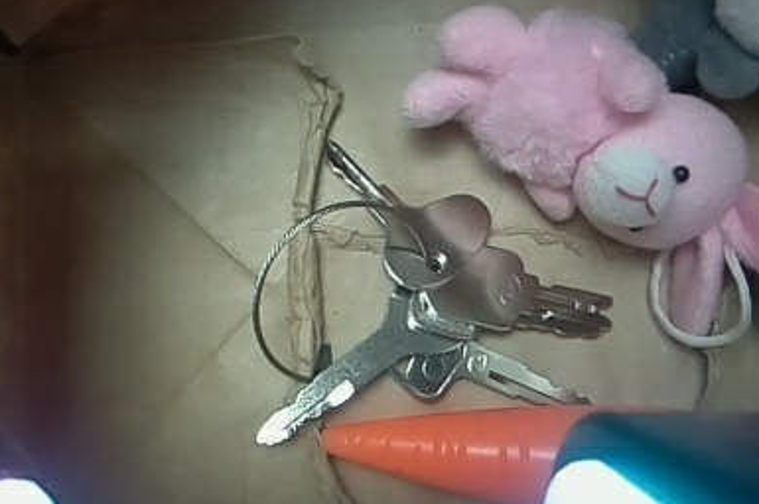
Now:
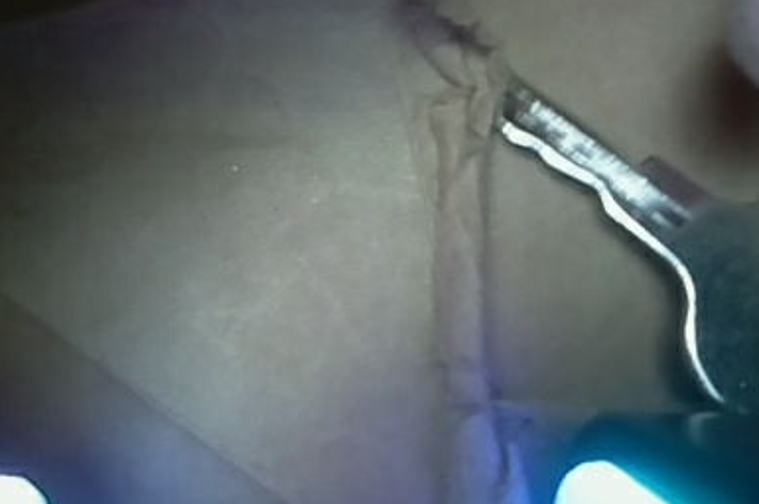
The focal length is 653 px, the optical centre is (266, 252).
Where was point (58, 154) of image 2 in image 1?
[157, 103]
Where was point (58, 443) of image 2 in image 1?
[141, 219]
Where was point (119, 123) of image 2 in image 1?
[184, 94]
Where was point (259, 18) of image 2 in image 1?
[248, 61]
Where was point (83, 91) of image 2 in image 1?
[171, 79]
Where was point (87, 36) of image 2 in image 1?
[176, 56]
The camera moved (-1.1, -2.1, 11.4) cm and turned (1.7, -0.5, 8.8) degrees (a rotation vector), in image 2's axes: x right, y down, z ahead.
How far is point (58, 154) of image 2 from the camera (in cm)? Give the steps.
In image 1: (157, 103)
Lens distortion: small
Corrected for the turn = (157, 103) rotated by (-1.7, 0.5, -8.8) degrees = (144, 141)
Shift in x = 144 − 58 = 86 px
Pixels from centre = 144 − 266 = -122 px
Depth = (focal length × move right − pixels from centre × move ahead) ÷ shift = (653 × (-1.1) − (-122) × 11.4) ÷ 86 = (-718.3 − (-1390.8)) ÷ 86 = 672.5 ÷ 86 = 7.8 cm
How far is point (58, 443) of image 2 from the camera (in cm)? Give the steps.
In image 1: (141, 219)
Lens distortion: small
Corrected for the turn = (141, 219) rotated by (-1.7, 0.5, -8.8) degrees = (145, 257)
Shift in y = 257 − 443 = -186 px
Pixels from centre = 257 − 252 = 5 px
Depth = (focal length × move down − pixels from centre × move ahead) ÷ shift = (653 × (-2.1) − 5 × 11.4) ÷ (-186) = (-1371.3 − 57) ÷ (-186) = -1428.3 ÷ (-186) = 7.7 cm
